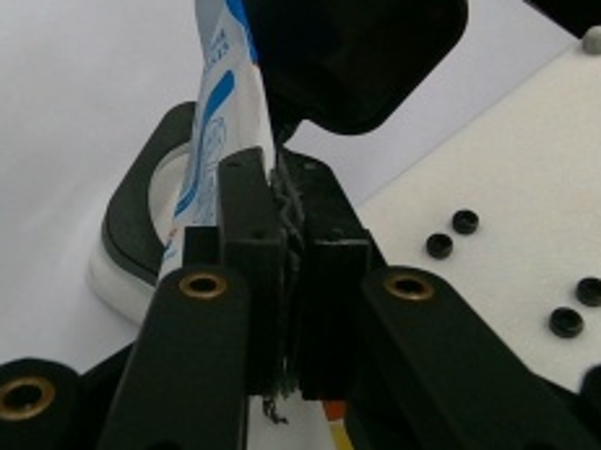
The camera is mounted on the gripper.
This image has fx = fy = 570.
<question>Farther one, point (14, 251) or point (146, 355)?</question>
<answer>The farther one is point (14, 251).</answer>
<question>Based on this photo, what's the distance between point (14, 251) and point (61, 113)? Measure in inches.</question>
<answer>Approximately 3.1 inches.</answer>
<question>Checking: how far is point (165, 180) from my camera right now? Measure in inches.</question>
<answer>It's about 8.0 inches away.</answer>
